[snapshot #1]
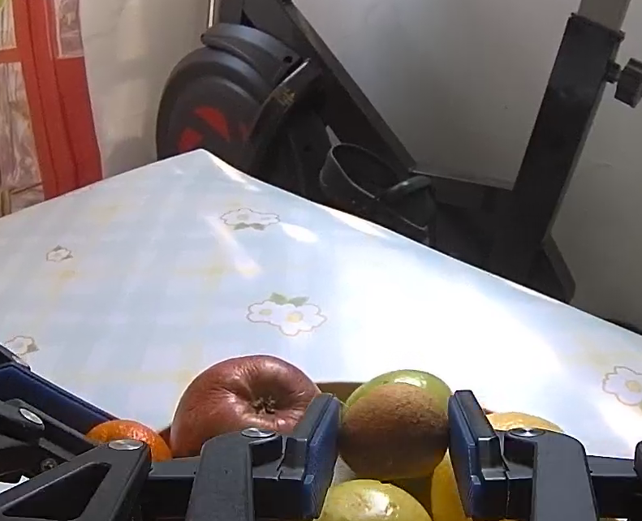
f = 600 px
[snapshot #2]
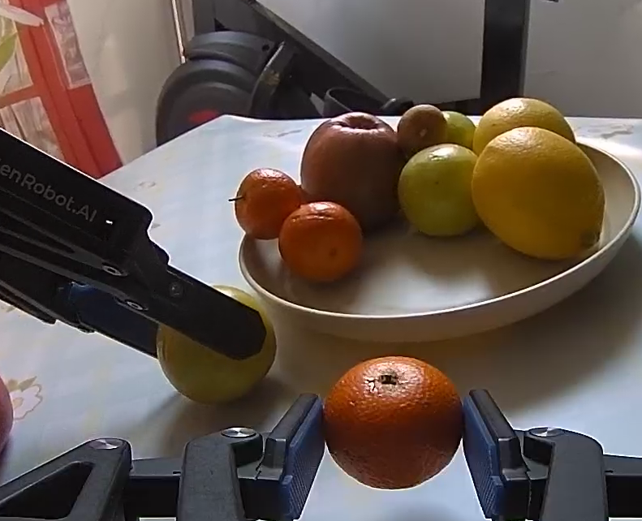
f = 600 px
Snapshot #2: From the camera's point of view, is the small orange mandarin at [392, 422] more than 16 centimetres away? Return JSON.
{"result": false}
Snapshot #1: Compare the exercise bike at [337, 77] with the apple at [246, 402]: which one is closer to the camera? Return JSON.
{"result": "apple"}
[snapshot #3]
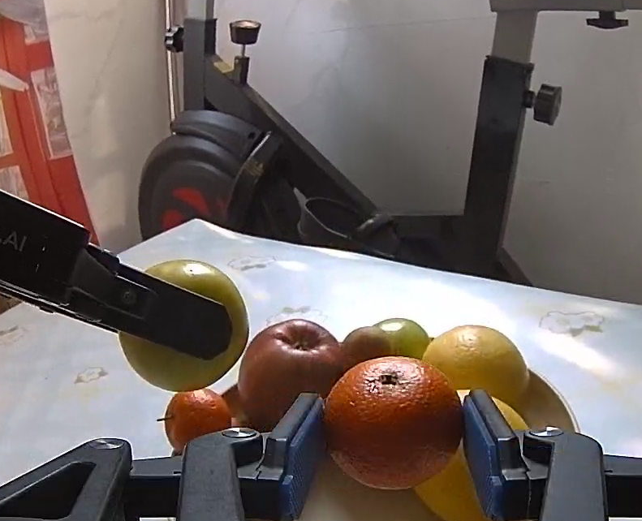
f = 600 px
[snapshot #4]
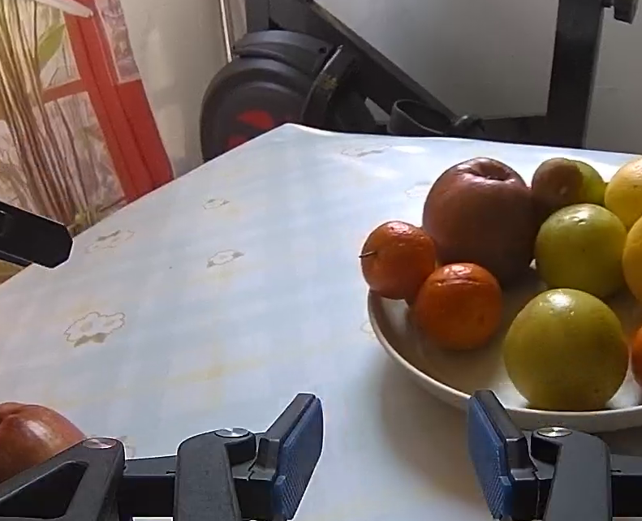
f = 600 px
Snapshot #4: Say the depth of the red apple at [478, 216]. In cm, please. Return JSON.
{"result_cm": 27.8}
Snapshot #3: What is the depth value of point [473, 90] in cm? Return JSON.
{"result_cm": 106.0}
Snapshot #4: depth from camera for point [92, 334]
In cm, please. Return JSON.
{"result_cm": 37.2}
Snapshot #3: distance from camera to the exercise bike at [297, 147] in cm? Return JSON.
{"result_cm": 98.8}
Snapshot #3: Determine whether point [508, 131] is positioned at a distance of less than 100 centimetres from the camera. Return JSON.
{"result": true}
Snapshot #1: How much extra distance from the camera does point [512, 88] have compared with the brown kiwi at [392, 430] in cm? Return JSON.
{"result_cm": 77.6}
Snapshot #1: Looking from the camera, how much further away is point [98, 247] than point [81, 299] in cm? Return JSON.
{"result_cm": 6.3}
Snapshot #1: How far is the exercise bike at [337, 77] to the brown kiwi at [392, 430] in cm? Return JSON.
{"result_cm": 73.1}
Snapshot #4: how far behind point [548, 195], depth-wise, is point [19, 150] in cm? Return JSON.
{"result_cm": 50.1}
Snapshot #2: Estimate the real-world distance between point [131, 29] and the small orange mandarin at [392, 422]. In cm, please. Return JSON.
{"result_cm": 141.2}
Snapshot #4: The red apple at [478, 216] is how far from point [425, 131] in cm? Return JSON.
{"result_cm": 46.3}
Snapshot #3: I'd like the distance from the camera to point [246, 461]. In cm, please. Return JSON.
{"result_cm": 10.1}
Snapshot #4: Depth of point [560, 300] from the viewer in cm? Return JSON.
{"result_cm": 20.4}
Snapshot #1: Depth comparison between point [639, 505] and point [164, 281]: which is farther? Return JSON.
{"result": "point [164, 281]"}
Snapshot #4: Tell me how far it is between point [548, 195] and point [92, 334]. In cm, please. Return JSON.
{"result_cm": 28.6}
